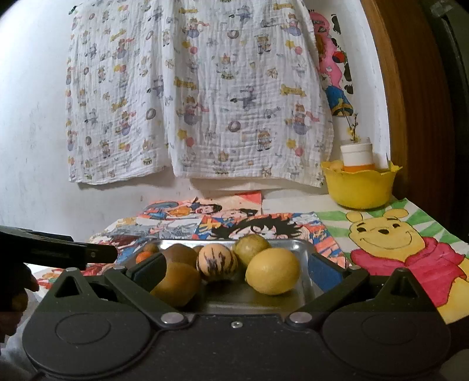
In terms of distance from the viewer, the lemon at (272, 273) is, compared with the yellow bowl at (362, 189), closer.
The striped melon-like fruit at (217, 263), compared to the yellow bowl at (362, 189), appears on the left side in the image.
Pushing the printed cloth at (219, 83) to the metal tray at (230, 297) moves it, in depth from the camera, closer
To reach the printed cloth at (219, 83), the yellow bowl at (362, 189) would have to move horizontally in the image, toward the left.
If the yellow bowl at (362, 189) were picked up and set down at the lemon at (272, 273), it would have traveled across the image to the left.
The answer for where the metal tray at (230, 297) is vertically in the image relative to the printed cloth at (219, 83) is down.
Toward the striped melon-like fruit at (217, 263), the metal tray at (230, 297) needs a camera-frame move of 1.6 cm to the left, 3.9 cm up and 1.4 cm forward.
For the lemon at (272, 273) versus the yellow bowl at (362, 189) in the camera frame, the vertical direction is down.
